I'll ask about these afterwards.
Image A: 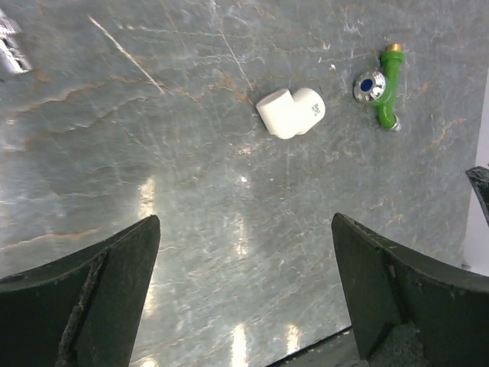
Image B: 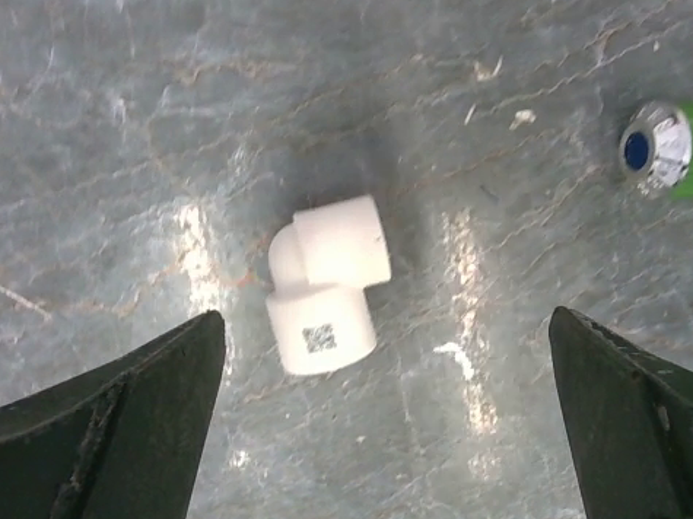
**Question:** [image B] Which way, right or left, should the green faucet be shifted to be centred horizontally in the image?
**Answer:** left

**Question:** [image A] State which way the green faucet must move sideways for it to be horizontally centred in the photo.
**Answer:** left

